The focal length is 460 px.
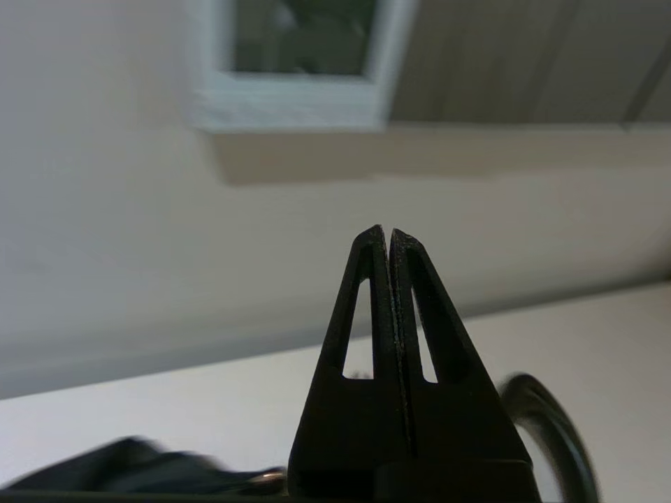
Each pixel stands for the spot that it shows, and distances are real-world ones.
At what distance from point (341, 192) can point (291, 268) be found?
0.066m

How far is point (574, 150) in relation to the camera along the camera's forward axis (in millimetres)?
306

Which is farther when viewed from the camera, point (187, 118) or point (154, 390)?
point (154, 390)

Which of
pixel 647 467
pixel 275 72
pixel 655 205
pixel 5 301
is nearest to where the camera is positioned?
pixel 275 72

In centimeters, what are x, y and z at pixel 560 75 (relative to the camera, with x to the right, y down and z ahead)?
(12.1, -9.5, 24.0)

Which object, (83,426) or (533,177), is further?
(533,177)

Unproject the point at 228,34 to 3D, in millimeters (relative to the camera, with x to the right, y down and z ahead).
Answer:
(-41, -84, 178)

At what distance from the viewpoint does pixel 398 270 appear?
0.367ft

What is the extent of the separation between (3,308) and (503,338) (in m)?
0.342

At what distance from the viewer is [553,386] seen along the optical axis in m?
0.339

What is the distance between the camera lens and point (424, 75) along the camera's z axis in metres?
0.216

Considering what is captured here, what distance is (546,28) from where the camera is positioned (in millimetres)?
218

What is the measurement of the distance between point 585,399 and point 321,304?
0.213 meters

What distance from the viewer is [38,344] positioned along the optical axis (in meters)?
0.283

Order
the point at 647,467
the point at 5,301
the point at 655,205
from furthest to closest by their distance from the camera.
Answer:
the point at 655,205
the point at 647,467
the point at 5,301

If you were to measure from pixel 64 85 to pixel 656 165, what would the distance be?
396 millimetres

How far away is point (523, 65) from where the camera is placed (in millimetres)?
228

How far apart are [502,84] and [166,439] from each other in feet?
0.889

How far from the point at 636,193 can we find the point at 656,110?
104mm

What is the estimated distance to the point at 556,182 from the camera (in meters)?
0.325

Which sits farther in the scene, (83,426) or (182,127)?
(83,426)

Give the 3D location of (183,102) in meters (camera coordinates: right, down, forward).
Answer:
(-0.068, -0.067, 0.206)

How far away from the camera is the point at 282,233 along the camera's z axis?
28.0 cm
